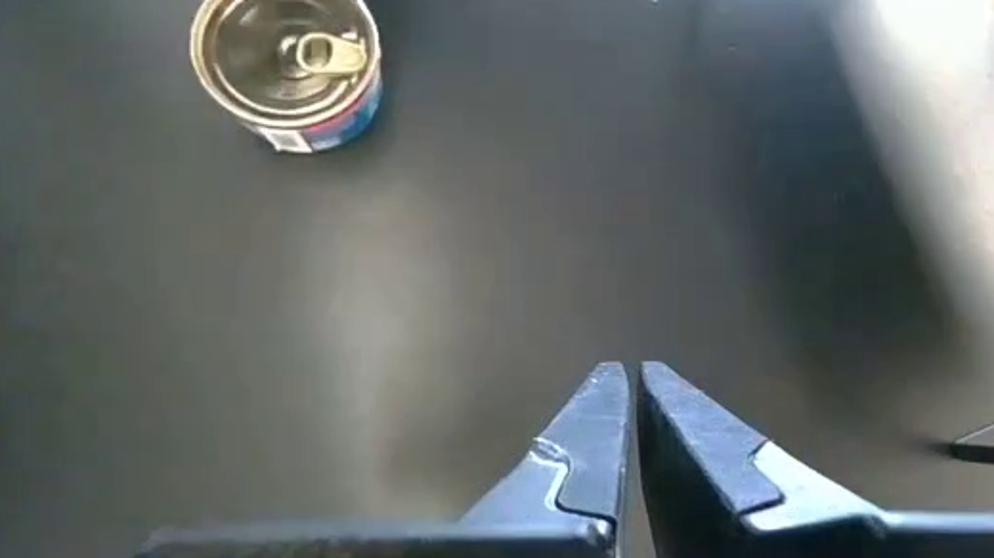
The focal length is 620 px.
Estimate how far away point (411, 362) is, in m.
0.332
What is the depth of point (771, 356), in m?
0.369
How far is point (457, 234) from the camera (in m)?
0.348
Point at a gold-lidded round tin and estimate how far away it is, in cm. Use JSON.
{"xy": [287, 52], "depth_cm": 32.5}
